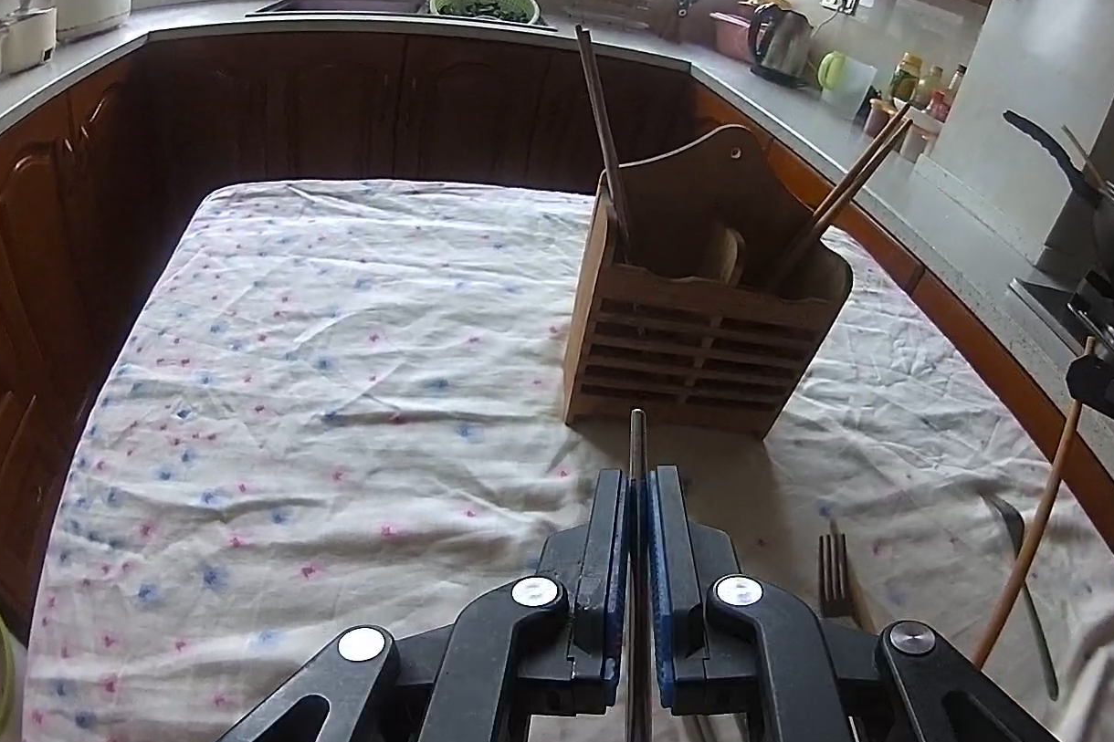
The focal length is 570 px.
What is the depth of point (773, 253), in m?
0.354
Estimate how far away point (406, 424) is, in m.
0.311
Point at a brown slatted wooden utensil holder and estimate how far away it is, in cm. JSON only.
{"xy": [676, 344], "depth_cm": 32.1}
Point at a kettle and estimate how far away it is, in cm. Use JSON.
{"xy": [777, 31], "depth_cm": 138.8}
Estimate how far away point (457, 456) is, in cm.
30.4
